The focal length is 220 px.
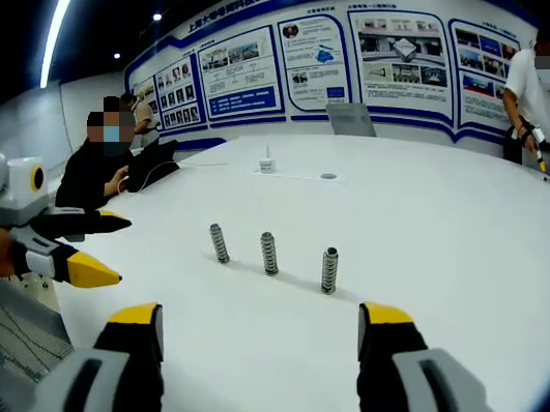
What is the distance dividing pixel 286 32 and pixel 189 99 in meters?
1.770

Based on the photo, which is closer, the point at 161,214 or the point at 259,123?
the point at 161,214

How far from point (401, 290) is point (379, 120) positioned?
2090 millimetres

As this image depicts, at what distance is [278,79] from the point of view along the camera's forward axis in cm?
210.3

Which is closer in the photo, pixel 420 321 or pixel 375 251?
pixel 420 321

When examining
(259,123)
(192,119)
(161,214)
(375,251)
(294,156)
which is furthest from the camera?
(192,119)

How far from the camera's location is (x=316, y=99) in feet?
6.716

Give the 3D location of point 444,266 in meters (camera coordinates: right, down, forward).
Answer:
(0.231, 0.081, 0.220)

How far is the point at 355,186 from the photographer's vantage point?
466 millimetres

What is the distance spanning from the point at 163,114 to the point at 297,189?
3.699 m

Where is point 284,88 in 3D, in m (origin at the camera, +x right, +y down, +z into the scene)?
(0.116, -1.280, 2.131)

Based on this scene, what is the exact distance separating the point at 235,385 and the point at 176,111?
3.672 metres

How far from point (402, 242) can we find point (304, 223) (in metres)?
0.165

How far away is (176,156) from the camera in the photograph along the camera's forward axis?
11.770 ft

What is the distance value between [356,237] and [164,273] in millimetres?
288

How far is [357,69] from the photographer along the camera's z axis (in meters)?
1.678

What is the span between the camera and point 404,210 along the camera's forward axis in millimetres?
355

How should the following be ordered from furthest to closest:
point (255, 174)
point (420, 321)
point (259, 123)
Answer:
point (259, 123)
point (255, 174)
point (420, 321)

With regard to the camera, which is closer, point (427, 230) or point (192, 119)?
point (427, 230)

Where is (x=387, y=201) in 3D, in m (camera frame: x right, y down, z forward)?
(0.226, -0.009, 0.394)

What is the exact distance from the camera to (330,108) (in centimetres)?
133.7

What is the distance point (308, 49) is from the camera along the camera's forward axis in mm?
1772

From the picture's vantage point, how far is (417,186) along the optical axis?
1.422ft
